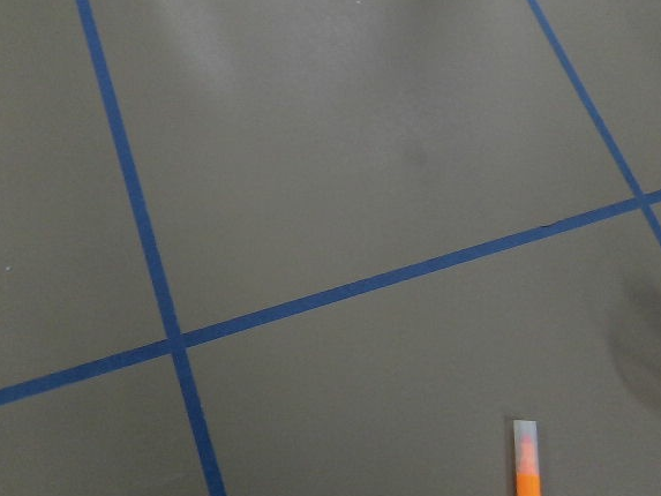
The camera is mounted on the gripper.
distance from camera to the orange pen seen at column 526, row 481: 36.8 cm
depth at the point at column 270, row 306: 38.6 cm
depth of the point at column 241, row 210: 40.4 cm
